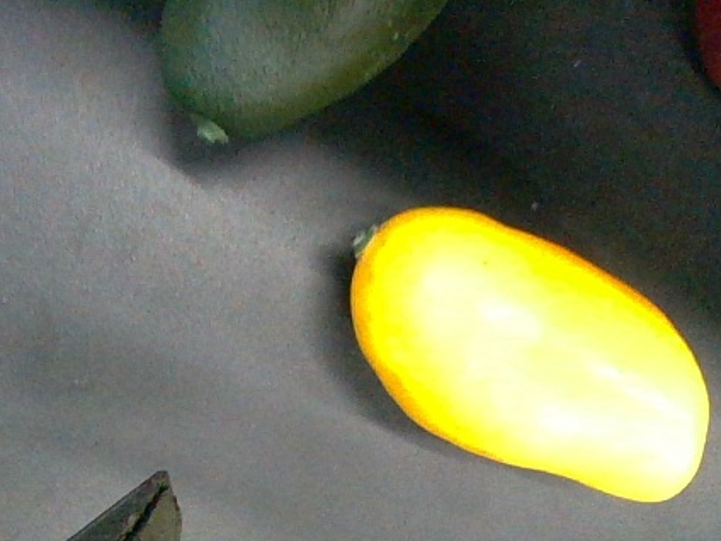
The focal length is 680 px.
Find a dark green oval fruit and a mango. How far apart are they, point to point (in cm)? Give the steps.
Dark green oval fruit: at (295, 7), depth ≈ 14.1 cm
Mango: at (522, 346), depth ≈ 16.9 cm
Offset in the image plane ≈ 8.9 cm
Depth offset = 16.9 − 14.1 = 2.8 cm
Straight-line distance = √(offset in the image plane² + depth offset²) = √(8.9² + 2.8²) = 9.3 cm
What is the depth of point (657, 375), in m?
0.178
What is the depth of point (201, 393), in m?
0.182
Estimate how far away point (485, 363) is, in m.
0.168
